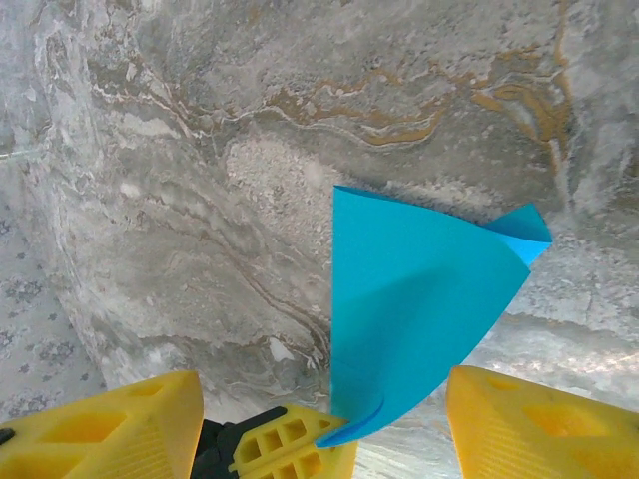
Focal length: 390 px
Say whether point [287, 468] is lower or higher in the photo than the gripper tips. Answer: lower
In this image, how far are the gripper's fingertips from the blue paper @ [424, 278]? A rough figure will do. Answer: 3 inches
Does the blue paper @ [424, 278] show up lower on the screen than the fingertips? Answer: no
